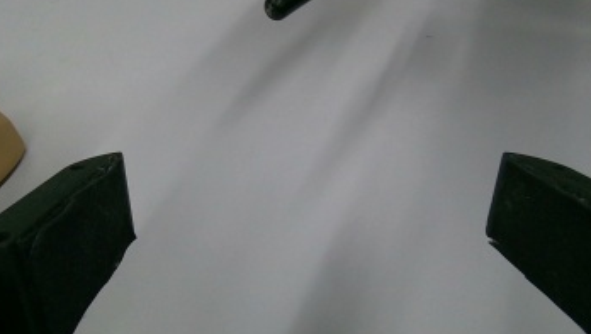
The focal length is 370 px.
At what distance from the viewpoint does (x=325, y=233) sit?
186 millimetres

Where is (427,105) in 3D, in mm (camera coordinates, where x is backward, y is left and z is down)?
(-241, -85, -40)

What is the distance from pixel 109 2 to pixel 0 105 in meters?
0.12

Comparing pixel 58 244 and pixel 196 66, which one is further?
pixel 196 66

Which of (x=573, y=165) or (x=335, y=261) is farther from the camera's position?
(x=573, y=165)

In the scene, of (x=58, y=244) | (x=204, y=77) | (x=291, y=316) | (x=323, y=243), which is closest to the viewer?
(x=58, y=244)

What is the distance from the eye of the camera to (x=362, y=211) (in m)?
0.19

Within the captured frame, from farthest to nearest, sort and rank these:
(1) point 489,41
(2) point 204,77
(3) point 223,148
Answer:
(1) point 489,41 → (2) point 204,77 → (3) point 223,148

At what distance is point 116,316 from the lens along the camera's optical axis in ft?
0.52

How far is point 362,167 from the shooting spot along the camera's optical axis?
8.29 inches

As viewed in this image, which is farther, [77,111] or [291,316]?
[77,111]

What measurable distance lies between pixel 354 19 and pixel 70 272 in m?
0.28

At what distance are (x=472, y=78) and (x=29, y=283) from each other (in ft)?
0.89

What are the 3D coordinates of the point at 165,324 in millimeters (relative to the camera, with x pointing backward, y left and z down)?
(-157, 56, 68)

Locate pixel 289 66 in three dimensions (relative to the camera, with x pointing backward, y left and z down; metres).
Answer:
(-0.257, 0.004, -0.070)

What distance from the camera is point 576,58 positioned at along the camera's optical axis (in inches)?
10.90

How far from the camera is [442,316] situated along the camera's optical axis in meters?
0.17

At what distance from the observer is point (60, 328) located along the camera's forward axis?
0.06 meters

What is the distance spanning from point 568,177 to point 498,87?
0.659 feet

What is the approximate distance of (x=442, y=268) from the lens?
17.8 centimetres

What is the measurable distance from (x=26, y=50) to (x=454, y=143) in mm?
301

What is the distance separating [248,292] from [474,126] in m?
0.17

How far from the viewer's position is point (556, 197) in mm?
76
